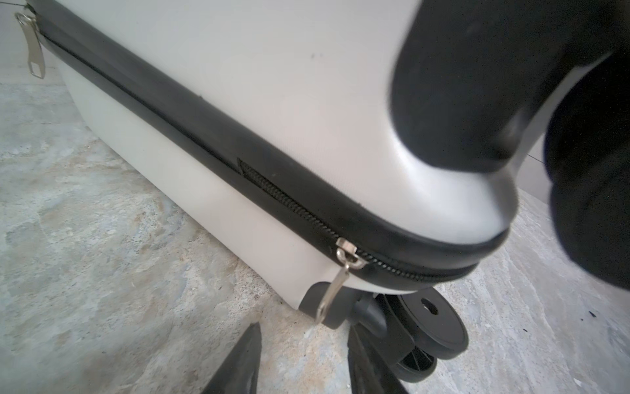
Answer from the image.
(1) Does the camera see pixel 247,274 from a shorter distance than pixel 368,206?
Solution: no
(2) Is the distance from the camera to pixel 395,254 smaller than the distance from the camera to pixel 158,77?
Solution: yes
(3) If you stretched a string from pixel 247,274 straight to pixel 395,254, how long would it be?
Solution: It comes to 13.8 cm.
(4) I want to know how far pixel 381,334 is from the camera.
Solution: It's roughly 14.4 cm from the lens.
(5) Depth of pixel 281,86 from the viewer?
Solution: About 7.1 cm.
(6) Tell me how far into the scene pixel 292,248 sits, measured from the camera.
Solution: Somewhere near 12.4 cm.
